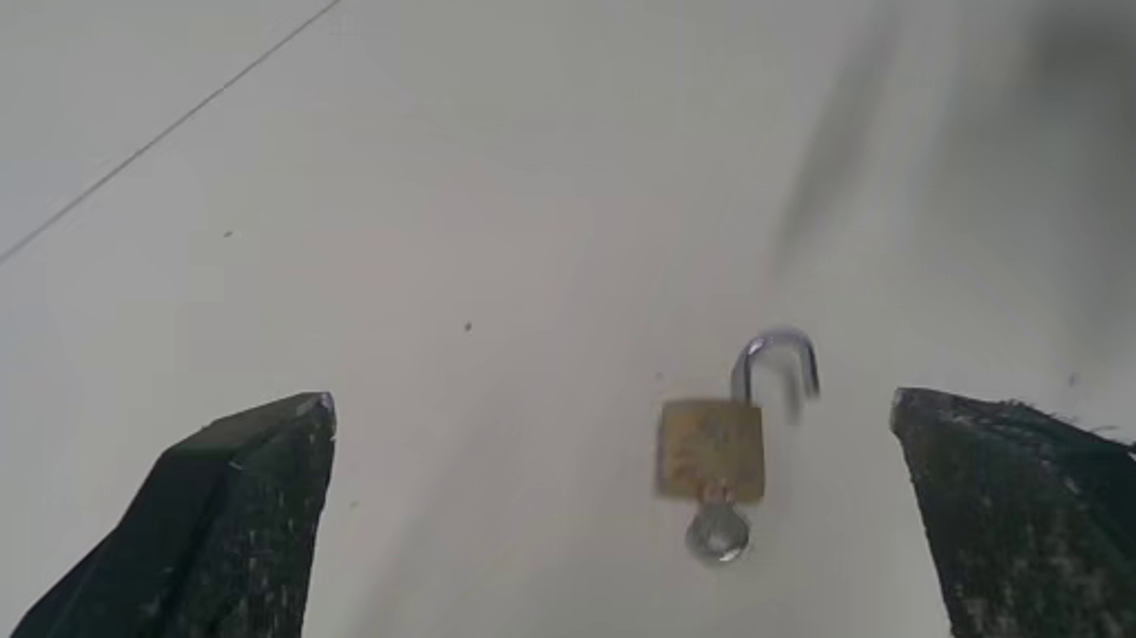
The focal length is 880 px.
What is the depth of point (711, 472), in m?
0.202
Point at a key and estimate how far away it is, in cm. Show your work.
Location: (720, 534)
Opposite edges: (692, 520), (745, 547)
Size in pixels = sqrt((745 - 692)^2 + (547 - 520)^2) = 59 px
Actual size: about 1.3 cm
Depth = focal length * actual size / size in pixels = 880 * 1.3 / 59 = 19.4 cm
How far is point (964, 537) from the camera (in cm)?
8.6
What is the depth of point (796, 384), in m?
0.220
